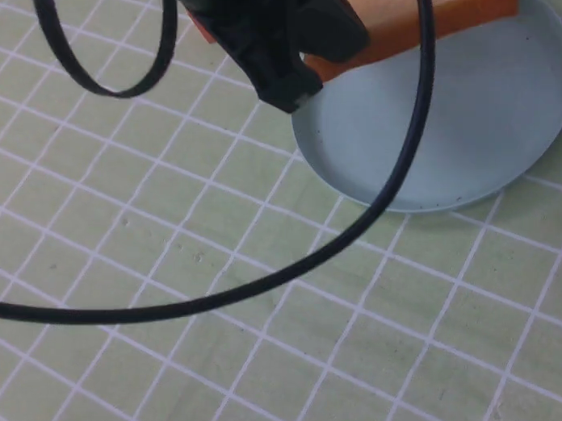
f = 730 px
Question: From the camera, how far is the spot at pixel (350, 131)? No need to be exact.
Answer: about 49 cm

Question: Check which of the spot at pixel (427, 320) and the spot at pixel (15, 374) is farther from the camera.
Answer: the spot at pixel (15, 374)

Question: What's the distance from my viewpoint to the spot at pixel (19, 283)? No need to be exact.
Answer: about 54 cm

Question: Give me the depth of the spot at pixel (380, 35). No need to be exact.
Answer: about 41 cm

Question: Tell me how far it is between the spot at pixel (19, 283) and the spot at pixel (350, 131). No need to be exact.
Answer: about 25 cm

